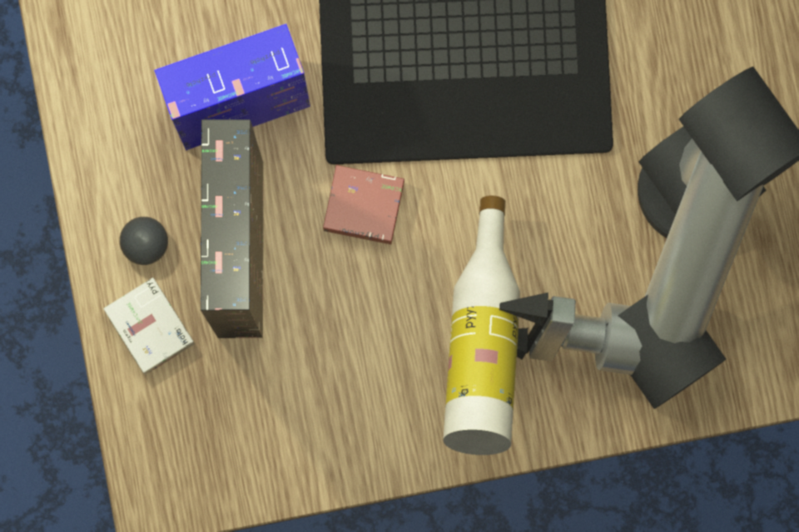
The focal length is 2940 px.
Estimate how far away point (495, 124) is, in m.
3.446
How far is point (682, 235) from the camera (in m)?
3.249
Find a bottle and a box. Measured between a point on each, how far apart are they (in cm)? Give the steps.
Bottle: at (483, 344), depth ~ 327.8 cm
Box: at (364, 204), depth ~ 341.6 cm
Difference across the image ~ 20.8 cm
Depth difference = 341.6 - 327.8 = 13.8 cm
Straight-line distance = sqrt(difference across the image**2 + depth difference**2) = sqrt(20.8**2 + 13.8**2) = 25.0 cm
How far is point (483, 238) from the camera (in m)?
3.361
